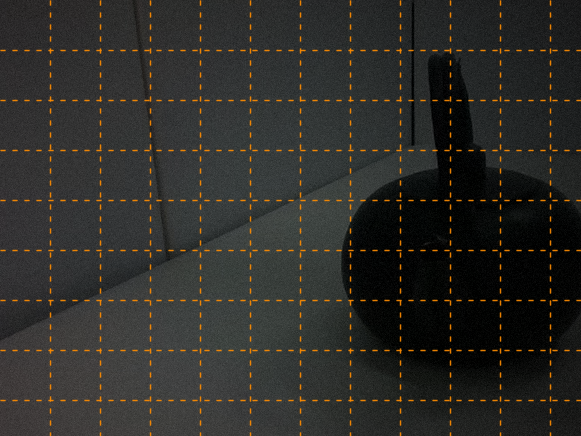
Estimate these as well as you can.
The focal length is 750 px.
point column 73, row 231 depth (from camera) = 0.499 m
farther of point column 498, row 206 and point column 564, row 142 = Point column 564, row 142
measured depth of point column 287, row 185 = 0.678 m
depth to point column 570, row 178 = 0.690 m
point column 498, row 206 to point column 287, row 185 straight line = 0.340 m
